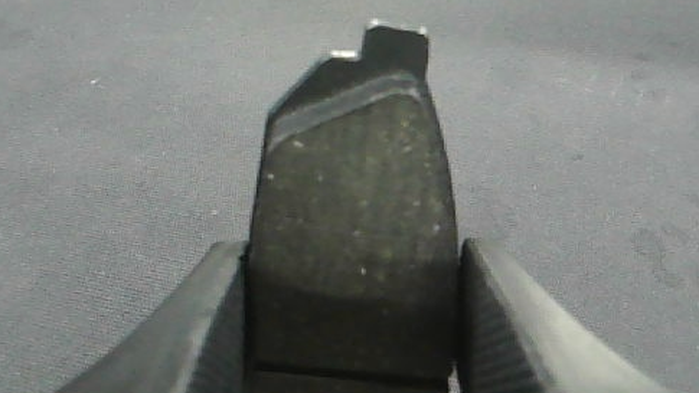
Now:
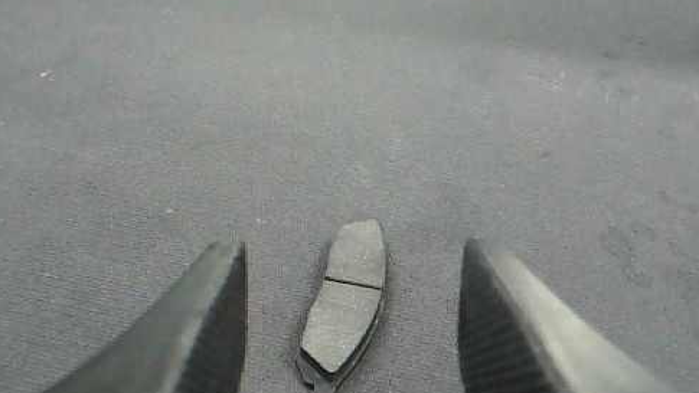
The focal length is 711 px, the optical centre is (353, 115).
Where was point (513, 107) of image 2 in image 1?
[545, 110]
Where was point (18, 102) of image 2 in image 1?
[70, 109]
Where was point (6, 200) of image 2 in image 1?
[63, 203]
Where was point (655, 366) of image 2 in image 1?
[684, 364]
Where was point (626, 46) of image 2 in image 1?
[658, 48]
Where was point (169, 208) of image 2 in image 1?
[214, 210]
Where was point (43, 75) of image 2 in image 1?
[93, 82]
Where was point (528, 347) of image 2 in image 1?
on the gripper
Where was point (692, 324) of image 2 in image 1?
out of view
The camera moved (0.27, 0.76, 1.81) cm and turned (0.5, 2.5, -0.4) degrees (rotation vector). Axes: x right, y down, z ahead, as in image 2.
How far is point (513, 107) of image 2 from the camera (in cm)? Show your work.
In image 1: (545, 110)
Lens distortion: small
With the camera's turn undone = (545, 110) rotated by (-0.5, -2.5, 0.4) degrees = (512, 117)
Disparity in y = 117 - 107 = 10 px
Pixels from centre = 117 - 115 = 2 px
Depth = (focal length * move down - pixels from centre * move ahead) / disparity = (711 * 0.76 - 2 * 1.81) / 10 = (540.36 - 3.62) / 10 = 536.74 / 10 = 53.7 cm
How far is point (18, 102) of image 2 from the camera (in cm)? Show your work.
In image 1: (70, 109)
Lens distortion: small
With the camera's turn undone = (70, 109) rotated by (-0.5, -2.5, 0.4) degrees = (33, 113)
Disparity in x = 33 - 18 = 15 px
Pixels from centre = 33 - 353 = -320 px
Depth = (focal length * move right - pixels from centre * move ahead) / disparity = (711 * 0.27 - (-320) * 1.81) / 15 = (191.97 - (-579.2)) / 15 = 771.17 / 15 = 51.4 cm
